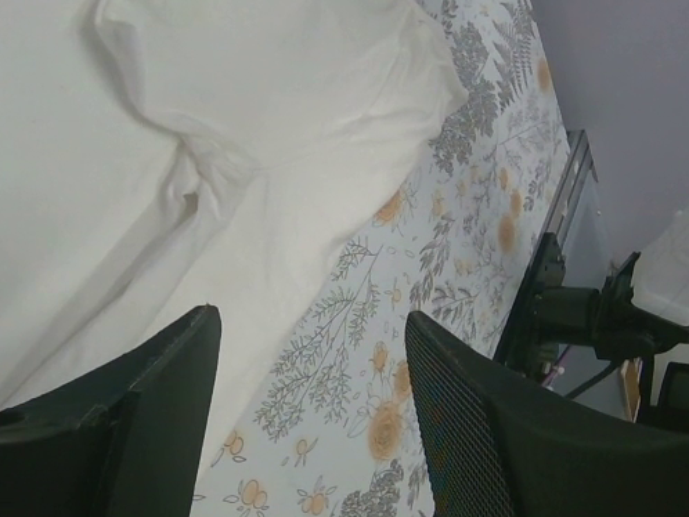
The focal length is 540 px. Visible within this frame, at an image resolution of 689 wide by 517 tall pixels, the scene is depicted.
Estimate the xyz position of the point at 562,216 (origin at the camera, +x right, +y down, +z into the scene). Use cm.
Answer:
(27.4, -5.3, 69.8)

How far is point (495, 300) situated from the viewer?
21.17 inches

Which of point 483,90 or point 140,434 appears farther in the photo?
point 483,90

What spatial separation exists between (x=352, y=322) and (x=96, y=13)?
22.9 cm

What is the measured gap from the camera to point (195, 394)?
123mm

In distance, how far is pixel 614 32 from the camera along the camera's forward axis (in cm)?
63.5

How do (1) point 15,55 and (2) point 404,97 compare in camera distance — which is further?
(2) point 404,97

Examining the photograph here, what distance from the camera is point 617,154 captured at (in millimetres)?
756

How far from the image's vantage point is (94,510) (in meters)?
0.067

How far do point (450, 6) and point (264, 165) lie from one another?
28.1 centimetres

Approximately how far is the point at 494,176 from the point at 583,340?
0.193 metres

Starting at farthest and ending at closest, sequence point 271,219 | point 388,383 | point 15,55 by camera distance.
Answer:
point 388,383, point 271,219, point 15,55

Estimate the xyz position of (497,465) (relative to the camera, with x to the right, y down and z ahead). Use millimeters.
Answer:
(21, 28, 75)

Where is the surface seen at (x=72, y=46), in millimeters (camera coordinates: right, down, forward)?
(-109, -85, 210)

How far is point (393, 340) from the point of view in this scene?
399 millimetres

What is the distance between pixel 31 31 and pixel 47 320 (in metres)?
0.111

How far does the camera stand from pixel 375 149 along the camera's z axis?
34.3cm

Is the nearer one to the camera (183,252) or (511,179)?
(183,252)

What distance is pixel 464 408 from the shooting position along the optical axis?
9.0 cm

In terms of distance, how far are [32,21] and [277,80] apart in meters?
0.124

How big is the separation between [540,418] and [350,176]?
261 mm

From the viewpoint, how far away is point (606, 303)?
538mm

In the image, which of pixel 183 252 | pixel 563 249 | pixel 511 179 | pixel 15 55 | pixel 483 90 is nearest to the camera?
pixel 15 55
